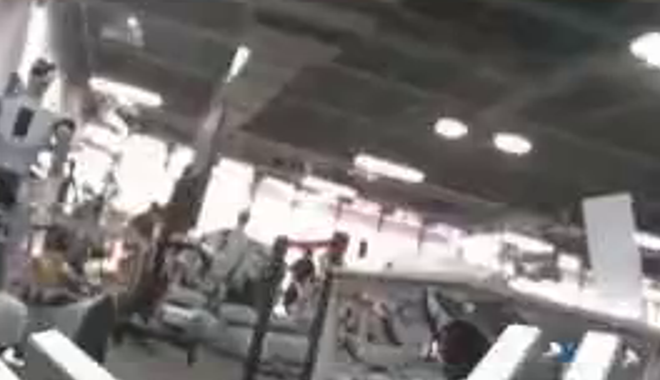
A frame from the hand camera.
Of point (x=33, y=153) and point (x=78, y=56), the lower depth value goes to point (x=33, y=153).
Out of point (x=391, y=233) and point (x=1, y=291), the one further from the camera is point (x=391, y=233).
